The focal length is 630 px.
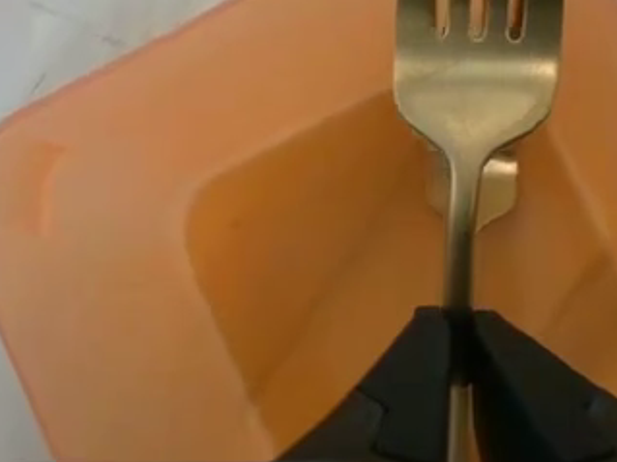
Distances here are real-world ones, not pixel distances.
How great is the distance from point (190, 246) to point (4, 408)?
0.077 m

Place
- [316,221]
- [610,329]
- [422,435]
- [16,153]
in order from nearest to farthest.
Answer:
[422,435]
[610,329]
[316,221]
[16,153]

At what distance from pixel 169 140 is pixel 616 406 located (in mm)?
151

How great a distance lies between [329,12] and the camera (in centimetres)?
17.7

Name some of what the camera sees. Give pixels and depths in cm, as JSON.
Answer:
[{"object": "gold fork", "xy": [476, 89], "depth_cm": 9.9}]

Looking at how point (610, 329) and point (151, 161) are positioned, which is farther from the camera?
point (151, 161)

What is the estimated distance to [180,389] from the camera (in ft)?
0.618

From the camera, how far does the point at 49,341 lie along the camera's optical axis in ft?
0.654

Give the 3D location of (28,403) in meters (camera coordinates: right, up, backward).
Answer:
(-0.083, -0.051, -0.201)

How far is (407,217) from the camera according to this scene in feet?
0.561

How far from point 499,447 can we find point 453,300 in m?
0.030

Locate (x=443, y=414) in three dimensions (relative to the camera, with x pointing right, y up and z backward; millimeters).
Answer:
(15, -20, -67)

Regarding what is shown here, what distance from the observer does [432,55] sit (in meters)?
0.101

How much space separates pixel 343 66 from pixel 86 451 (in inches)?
5.34

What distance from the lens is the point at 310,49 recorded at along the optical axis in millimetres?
179

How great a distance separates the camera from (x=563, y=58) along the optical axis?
0.160 m

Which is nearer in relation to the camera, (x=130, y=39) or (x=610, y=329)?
(x=610, y=329)

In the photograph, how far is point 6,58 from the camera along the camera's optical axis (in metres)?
0.203
